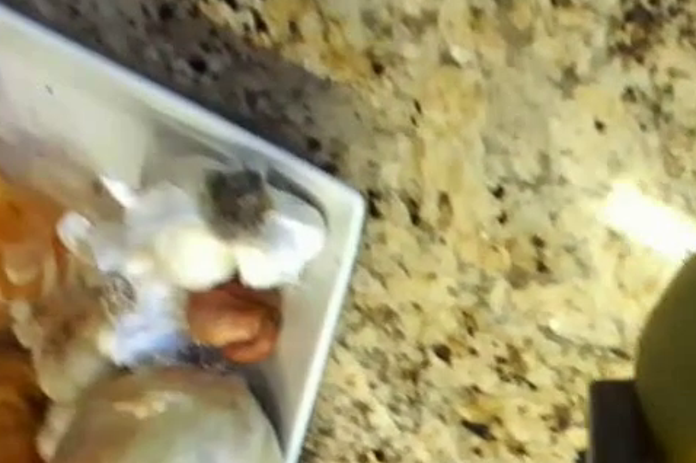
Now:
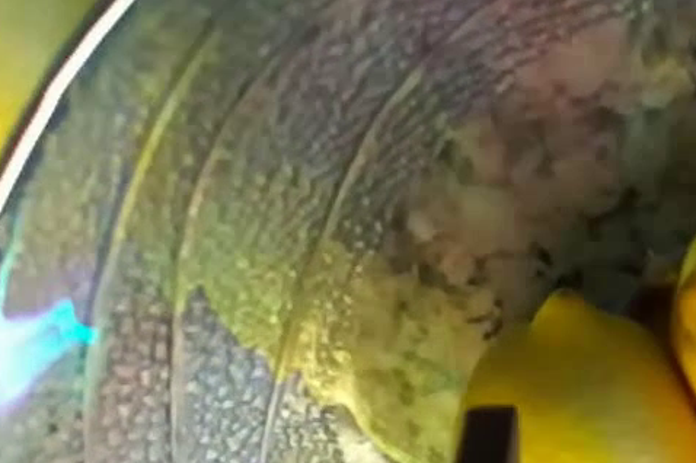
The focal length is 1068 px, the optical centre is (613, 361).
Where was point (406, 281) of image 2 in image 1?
out of view
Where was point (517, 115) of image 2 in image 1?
out of view
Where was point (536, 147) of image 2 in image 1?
out of view
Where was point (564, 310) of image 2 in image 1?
out of view
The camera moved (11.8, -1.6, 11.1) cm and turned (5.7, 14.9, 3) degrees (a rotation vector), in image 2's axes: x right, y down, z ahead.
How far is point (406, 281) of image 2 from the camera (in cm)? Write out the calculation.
Same point in image 1: out of view, so can't triangulate
Depth ≈ 25.5 cm
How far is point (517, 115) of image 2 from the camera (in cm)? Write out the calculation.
Same point in image 1: out of view, so can't triangulate
Depth ≈ 23.7 cm
